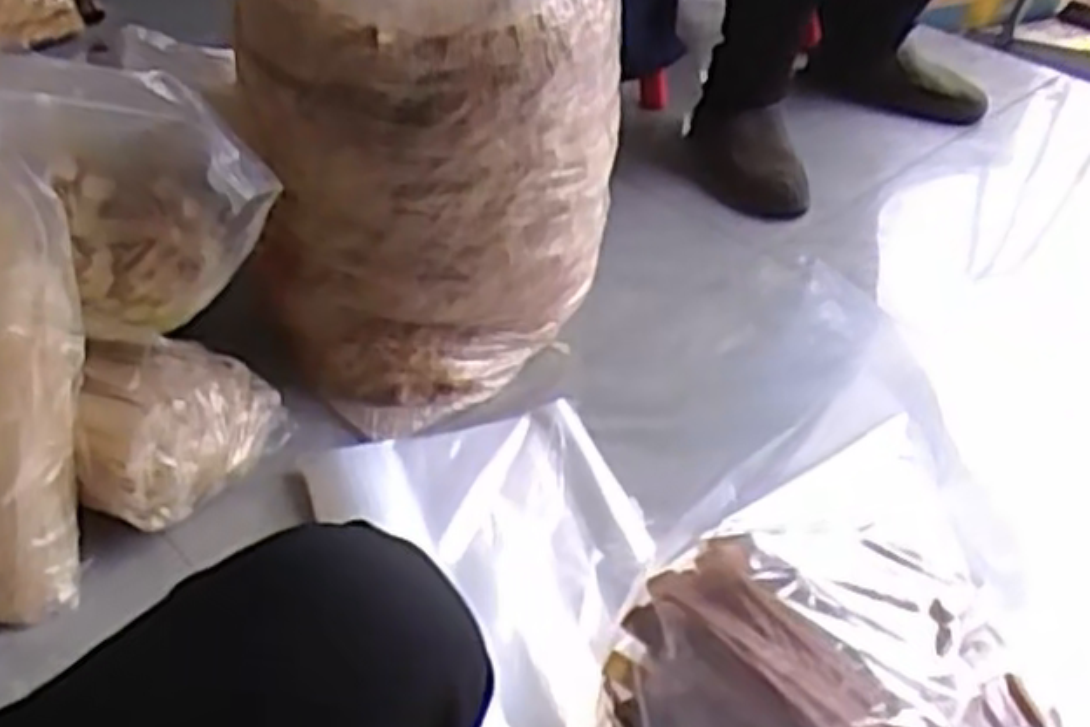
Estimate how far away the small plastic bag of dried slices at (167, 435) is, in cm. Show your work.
Edges: (76, 431), (281, 431)
Actual span ≈ 18.6 cm
Span in pixels = 281 - 76 = 205 px
Focal length ≈ 1180 px
Depth = focal length × actual span / span in pixels = 1180 × 18.6 / 205 = 107.1 cm
